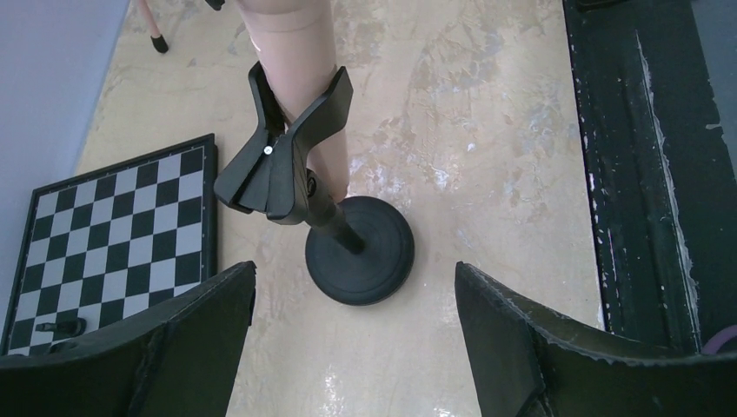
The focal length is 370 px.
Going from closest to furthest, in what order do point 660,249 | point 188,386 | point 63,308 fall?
point 188,386, point 660,249, point 63,308

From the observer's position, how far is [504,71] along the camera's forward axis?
42.2cm

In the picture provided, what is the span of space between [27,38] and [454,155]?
651mm

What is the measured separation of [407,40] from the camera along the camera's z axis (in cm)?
47.3

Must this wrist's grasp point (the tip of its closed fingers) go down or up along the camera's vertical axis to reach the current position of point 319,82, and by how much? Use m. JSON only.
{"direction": "up", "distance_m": 0.097}

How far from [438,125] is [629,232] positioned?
215 mm

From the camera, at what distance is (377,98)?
18.01 inches

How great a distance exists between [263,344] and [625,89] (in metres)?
0.46

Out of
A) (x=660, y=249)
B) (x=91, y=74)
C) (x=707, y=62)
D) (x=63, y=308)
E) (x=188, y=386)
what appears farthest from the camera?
(x=91, y=74)

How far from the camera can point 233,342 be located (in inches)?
4.86

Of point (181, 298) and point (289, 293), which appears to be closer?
point (181, 298)

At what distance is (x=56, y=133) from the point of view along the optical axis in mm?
580

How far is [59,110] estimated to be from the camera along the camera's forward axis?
0.58m

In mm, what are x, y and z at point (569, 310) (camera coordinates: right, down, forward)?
(174, 88, 331)

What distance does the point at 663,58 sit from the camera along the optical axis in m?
0.37

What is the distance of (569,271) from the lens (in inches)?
13.41

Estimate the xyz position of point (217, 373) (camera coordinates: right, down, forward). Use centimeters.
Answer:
(-4.7, 4.9, 11.2)

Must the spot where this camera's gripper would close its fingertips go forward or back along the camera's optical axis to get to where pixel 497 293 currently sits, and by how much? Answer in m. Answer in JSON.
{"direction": "back", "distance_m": 0.040}

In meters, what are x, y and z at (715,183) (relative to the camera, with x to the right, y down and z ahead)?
(0.298, -0.025, 0.322)

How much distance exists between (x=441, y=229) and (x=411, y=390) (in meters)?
0.16

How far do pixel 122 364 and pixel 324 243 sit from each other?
1.057ft

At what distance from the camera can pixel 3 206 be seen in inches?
20.32

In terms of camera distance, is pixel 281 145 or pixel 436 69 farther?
pixel 436 69

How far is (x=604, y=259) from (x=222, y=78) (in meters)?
0.53

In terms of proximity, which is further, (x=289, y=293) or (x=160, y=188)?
(x=160, y=188)

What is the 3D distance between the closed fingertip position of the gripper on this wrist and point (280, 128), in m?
0.12

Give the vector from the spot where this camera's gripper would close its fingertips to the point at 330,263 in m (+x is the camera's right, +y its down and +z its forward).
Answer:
(-0.037, 0.029, 0.236)
